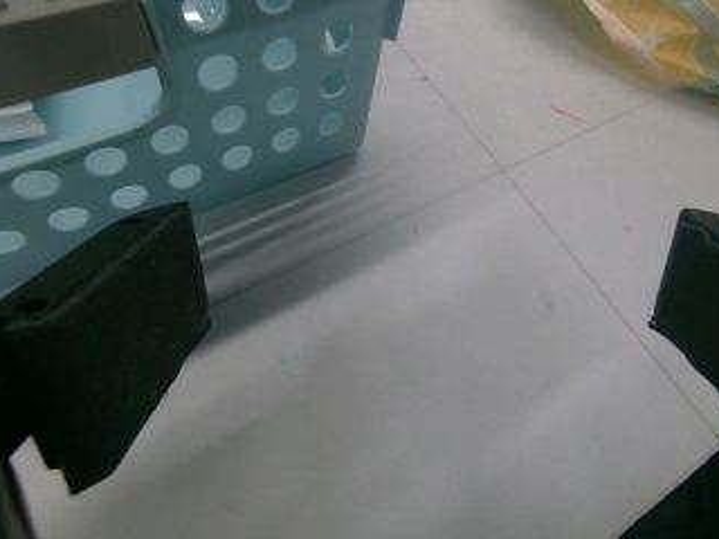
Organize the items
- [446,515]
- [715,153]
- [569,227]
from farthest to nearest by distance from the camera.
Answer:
[715,153] > [569,227] > [446,515]

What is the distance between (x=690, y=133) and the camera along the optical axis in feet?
0.616

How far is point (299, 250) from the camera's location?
0.154 m

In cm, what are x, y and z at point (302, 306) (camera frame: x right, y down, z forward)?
(-1.7, 1.1, 14.5)

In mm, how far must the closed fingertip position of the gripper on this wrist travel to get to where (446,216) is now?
59

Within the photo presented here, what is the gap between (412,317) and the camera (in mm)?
146

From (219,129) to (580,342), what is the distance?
120 mm

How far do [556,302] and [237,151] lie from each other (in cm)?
10.6

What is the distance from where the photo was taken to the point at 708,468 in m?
0.129

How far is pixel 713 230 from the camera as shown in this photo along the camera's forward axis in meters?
0.072

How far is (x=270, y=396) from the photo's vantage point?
5.25 inches

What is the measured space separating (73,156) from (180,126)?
2.3 cm

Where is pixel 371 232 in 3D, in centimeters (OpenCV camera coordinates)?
(0.4, -1.2, 15.8)

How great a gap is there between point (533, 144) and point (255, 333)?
122 millimetres

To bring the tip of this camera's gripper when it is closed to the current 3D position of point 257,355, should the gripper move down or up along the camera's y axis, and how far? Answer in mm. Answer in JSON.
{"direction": "down", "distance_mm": 29}

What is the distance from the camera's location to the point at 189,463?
4.91 inches

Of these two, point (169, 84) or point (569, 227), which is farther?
point (569, 227)

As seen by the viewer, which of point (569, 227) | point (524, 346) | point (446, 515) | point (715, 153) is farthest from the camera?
point (715, 153)

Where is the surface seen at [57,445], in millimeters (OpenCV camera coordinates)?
(-37, 21, 62)

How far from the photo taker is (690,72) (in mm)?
192

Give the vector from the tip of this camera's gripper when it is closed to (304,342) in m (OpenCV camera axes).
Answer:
(-0.029, 0.025, 0.034)

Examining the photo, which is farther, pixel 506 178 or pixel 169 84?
pixel 506 178

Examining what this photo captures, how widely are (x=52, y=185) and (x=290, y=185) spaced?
6.8 cm

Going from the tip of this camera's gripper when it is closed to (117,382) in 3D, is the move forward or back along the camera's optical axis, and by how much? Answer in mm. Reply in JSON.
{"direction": "back", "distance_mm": 38}

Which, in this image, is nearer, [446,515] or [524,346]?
[446,515]

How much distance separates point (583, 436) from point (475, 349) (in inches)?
1.51

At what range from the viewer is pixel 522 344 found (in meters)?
0.144
